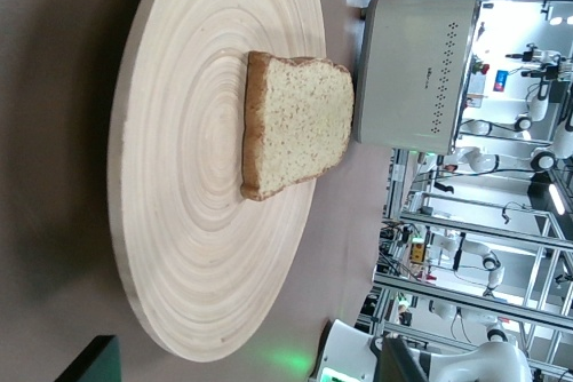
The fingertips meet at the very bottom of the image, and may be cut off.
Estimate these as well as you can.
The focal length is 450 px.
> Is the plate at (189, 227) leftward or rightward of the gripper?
left
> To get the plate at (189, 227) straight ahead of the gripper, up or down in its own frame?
up
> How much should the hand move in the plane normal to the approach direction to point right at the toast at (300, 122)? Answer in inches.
1.1in to the right, then 4.2in up
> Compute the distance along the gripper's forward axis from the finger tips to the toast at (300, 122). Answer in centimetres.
22.7cm
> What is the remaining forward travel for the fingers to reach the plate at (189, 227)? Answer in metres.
0.133m
